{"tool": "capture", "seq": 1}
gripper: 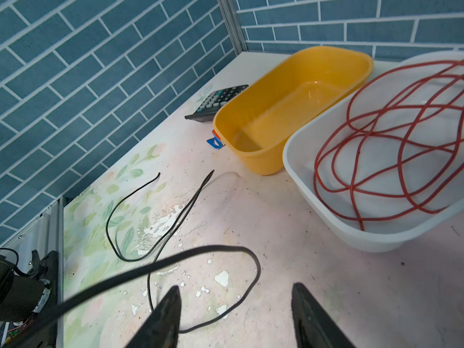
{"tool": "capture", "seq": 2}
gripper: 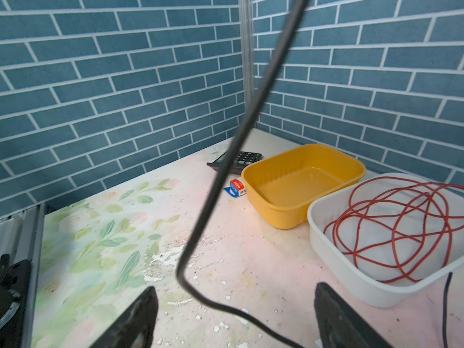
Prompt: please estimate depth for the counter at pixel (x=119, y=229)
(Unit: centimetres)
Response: About 42.4 cm.

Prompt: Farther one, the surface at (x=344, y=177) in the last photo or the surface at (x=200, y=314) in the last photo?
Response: It would be the surface at (x=344, y=177) in the last photo.

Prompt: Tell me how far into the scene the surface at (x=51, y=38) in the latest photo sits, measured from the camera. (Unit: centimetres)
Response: Looks like 44.1 cm.

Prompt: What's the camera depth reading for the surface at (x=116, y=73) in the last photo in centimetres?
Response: Looks like 52.8 cm.

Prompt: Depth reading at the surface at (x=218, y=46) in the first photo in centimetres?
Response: Maybe 68.4 cm.

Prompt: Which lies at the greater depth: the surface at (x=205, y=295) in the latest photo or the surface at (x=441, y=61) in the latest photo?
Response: The surface at (x=441, y=61) in the latest photo.

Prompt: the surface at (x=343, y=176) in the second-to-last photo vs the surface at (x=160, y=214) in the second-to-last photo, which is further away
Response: The surface at (x=160, y=214) in the second-to-last photo is further.

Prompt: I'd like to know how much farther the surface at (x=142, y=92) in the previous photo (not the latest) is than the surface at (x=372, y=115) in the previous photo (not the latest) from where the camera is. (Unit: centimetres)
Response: Looks like 32.0 cm.

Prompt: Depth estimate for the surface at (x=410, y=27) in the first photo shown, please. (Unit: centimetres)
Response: Its depth is about 34.7 cm.

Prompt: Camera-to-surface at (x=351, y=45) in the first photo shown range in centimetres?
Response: Its depth is about 44.2 cm.

